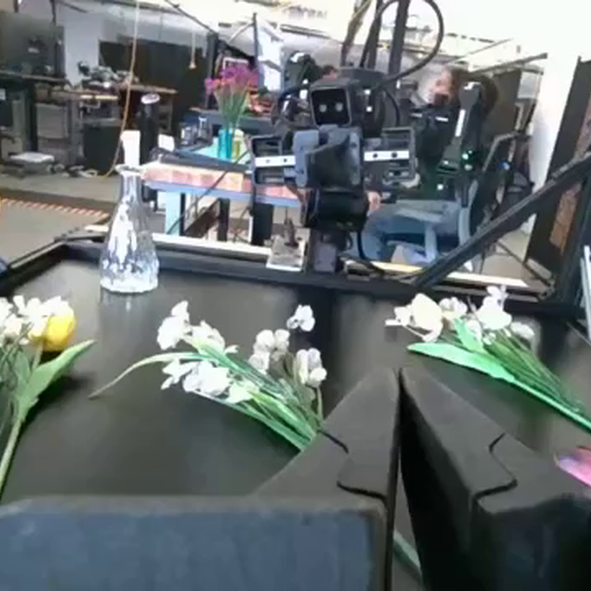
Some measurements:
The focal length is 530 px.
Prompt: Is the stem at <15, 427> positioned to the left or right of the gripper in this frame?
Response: left

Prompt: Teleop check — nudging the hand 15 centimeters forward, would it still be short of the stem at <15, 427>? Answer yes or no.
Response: Yes.

